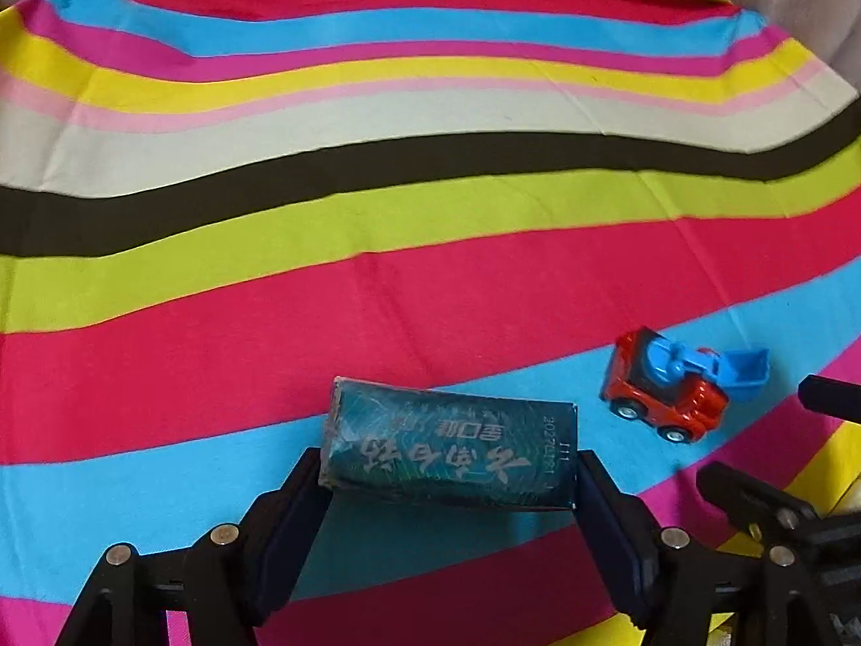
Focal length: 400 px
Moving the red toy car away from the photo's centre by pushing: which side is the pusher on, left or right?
left

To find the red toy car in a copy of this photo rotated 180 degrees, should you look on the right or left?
left

